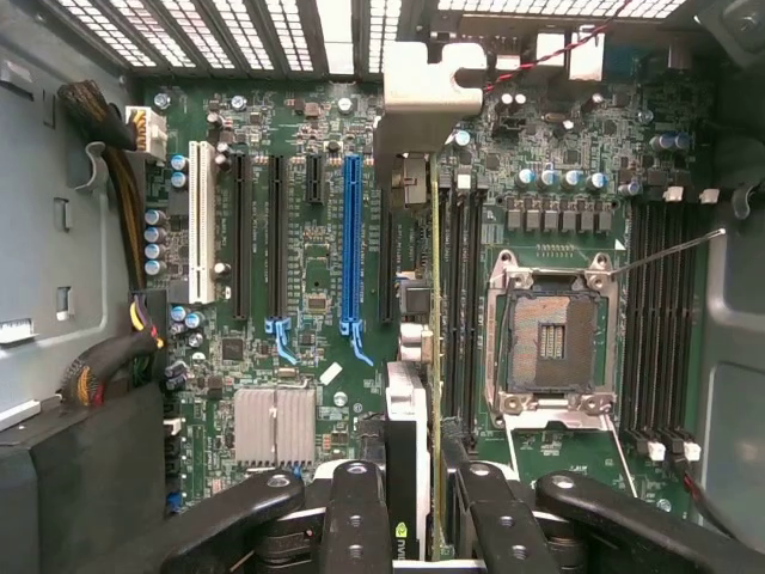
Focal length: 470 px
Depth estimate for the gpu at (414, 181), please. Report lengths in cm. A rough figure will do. 14 cm
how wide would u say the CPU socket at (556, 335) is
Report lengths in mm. 76 mm
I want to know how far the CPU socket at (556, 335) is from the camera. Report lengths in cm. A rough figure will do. 27 cm
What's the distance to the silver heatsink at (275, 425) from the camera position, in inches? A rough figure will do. 10 in
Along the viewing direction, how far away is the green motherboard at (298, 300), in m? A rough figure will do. 0.27 m
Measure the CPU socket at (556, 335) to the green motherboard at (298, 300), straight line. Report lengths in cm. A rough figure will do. 15 cm
